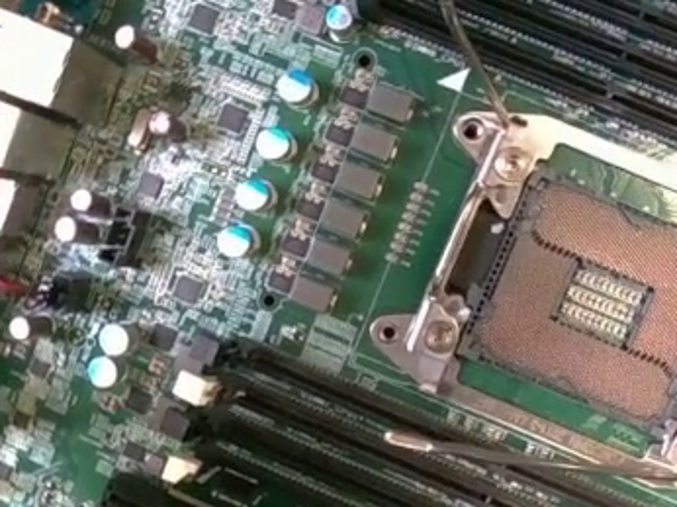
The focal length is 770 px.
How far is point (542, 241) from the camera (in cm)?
19.6
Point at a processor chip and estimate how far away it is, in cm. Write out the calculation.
Location: (605, 298)
Endpoints: (567, 394), (639, 212)
Span in pixels = √((639 − 567)² + (394 − 212)²) = 196 px
Real span ≈ 4.9 cm
Depth = focal length × real span / span in pixels = 770 × 4.9 / 196 = 19.3 cm
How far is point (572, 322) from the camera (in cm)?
19.7
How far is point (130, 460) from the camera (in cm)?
21.2
